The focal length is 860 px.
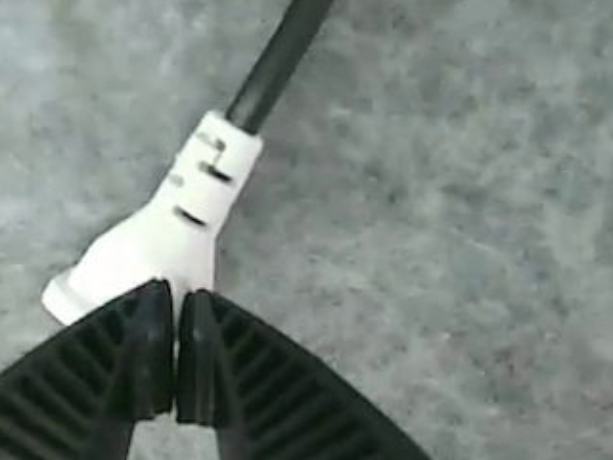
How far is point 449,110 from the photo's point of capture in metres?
0.13

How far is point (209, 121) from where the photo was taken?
0.414 feet

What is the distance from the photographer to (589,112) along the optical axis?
0.13m

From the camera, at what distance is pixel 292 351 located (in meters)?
0.11

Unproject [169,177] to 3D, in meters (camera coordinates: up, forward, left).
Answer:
(0.008, 0.129, 0.021)

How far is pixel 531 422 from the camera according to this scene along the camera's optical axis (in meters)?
0.15

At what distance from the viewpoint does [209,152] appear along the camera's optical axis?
0.417ft

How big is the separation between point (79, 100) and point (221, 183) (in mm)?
24

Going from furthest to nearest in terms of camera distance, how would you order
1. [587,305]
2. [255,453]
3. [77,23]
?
[587,305] → [77,23] → [255,453]

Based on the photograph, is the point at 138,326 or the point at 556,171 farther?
the point at 556,171

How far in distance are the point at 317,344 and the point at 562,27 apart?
62mm

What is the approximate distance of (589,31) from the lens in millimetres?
126

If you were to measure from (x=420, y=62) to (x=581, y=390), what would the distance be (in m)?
0.06

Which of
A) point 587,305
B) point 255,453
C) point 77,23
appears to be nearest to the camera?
point 255,453

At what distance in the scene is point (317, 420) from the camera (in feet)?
0.33

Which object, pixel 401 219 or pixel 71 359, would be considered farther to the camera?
pixel 401 219

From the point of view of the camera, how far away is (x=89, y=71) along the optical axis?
4.85 inches

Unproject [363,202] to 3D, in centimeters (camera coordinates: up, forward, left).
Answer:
(0.4, 13.4, -0.9)

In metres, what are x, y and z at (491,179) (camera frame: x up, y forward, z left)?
(0.008, 0.133, -0.028)

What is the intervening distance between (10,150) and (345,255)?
0.178 feet

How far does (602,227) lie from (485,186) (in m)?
0.02

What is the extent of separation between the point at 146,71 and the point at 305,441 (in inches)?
2.29

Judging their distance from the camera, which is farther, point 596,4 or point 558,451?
point 558,451
